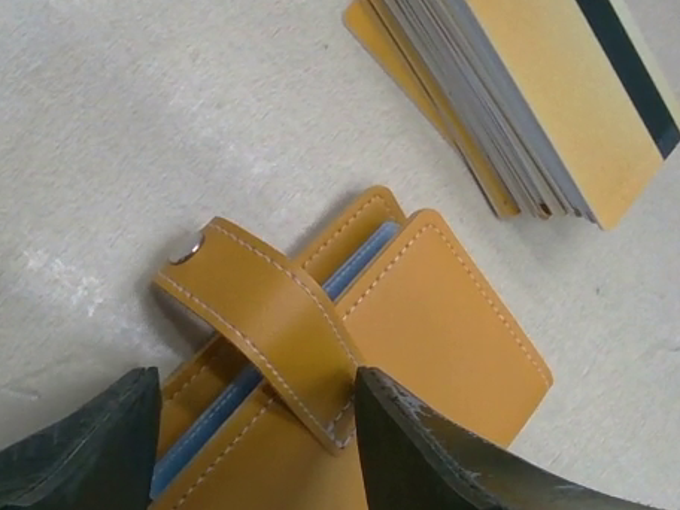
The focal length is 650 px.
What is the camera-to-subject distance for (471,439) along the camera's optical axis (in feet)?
0.336

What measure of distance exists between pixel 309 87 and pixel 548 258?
10.1 cm

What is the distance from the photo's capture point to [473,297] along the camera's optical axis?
7.30 inches

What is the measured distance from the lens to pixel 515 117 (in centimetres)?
18.5

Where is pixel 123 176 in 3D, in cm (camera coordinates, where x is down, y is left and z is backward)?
(-1.9, 5.2, -15.0)

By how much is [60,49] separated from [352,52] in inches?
3.19

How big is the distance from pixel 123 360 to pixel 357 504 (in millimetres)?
68

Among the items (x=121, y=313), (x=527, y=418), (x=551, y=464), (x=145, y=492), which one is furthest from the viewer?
(x=551, y=464)

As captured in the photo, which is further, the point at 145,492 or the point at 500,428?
the point at 500,428

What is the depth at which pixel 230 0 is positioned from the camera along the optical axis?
16.8 cm

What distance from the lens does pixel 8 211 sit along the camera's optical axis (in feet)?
0.445

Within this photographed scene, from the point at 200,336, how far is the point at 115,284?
0.025 meters

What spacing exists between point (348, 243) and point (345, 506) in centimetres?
6.7

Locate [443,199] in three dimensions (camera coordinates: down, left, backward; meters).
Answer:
(-0.017, -0.031, -0.202)

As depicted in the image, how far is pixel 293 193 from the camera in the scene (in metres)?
0.174

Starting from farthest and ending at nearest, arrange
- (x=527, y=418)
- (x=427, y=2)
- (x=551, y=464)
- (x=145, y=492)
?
(x=551, y=464)
(x=527, y=418)
(x=427, y=2)
(x=145, y=492)

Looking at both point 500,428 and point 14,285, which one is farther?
point 500,428

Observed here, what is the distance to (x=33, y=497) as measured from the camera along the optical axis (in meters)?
0.067

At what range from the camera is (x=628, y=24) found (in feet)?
0.666

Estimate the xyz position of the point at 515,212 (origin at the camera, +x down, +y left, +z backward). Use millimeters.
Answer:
(-13, -54, -212)

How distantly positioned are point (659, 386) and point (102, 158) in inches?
8.43

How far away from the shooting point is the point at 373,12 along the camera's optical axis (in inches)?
7.49

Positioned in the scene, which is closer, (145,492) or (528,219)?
(145,492)
